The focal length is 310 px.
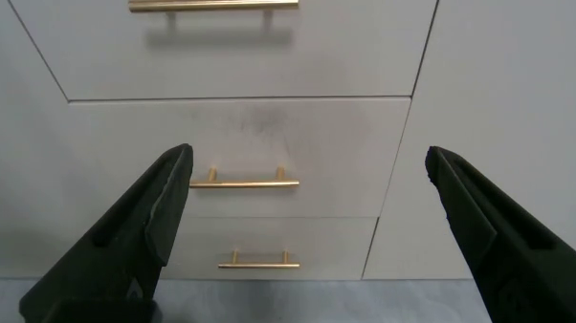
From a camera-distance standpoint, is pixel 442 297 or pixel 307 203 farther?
pixel 442 297

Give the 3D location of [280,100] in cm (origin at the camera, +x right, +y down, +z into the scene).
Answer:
(-0.8, -6.7, 34.7)

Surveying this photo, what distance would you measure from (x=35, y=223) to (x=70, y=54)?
1.287 ft

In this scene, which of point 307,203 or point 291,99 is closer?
point 291,99

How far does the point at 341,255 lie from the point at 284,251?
4.21 inches

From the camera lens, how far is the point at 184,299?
763 millimetres

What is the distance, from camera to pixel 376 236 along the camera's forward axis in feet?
1.76

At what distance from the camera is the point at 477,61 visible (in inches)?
12.16

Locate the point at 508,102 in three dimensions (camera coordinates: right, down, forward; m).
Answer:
(0.243, -0.065, 0.342)

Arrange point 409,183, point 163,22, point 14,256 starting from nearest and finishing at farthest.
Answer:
point 163,22 → point 409,183 → point 14,256

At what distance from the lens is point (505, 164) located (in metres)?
0.41

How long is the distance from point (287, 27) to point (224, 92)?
3.91 inches

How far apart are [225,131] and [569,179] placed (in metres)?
0.47

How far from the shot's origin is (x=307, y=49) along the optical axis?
0.30 meters

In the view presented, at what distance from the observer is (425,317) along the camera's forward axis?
68.9 cm

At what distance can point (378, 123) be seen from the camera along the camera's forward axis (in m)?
0.37

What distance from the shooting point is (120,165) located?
43.0cm

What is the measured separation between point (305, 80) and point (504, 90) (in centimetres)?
21.3

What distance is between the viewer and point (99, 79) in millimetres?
335

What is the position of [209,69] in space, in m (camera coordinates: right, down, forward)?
(-0.082, -0.095, 0.323)

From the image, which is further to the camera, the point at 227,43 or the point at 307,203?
the point at 307,203

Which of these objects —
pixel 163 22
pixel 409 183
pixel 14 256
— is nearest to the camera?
pixel 163 22

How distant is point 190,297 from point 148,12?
694mm
